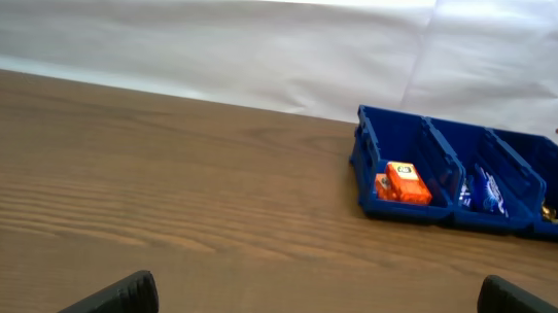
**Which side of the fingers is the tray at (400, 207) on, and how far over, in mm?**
The left/right gap between the gripper fingers and the tray at (400, 207) measures 84 mm to the right.

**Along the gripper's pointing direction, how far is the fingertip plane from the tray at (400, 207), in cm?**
Looking down the gripper's axis, the fingertips are behind the tray at (400, 207) by 25.0 cm.

